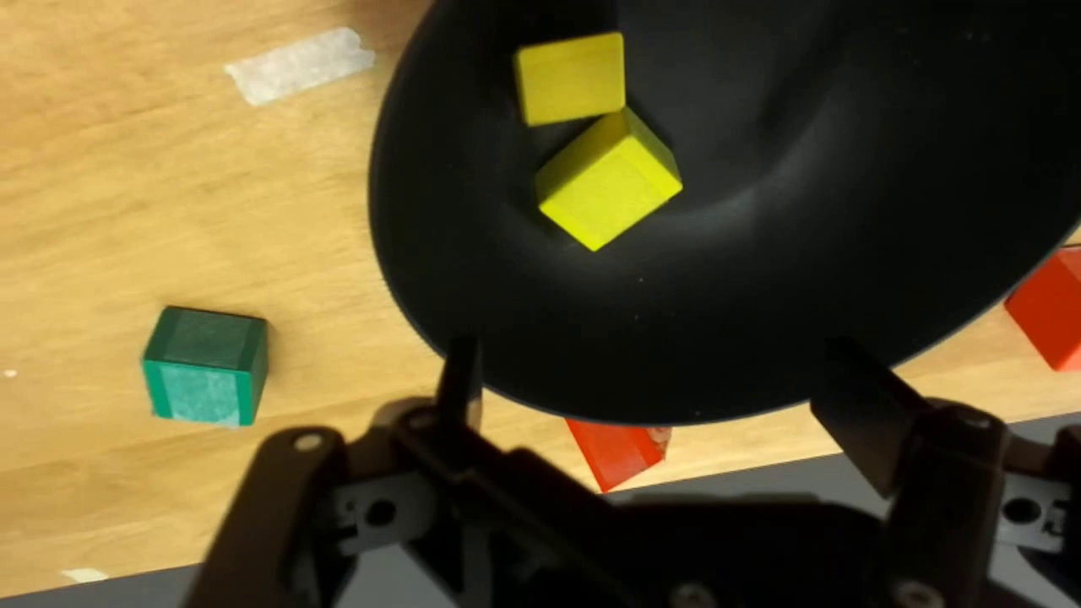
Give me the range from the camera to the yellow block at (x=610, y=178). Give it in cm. 18.4 centimeters from the camera.
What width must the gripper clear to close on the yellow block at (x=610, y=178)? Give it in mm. Best guess: 40 millimeters.
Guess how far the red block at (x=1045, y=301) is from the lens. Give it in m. Looks like 0.257 meters.
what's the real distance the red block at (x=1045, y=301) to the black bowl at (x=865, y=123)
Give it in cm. Just about 14.4 centimeters.
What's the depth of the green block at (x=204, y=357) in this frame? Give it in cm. Depth: 23.4 centimeters.
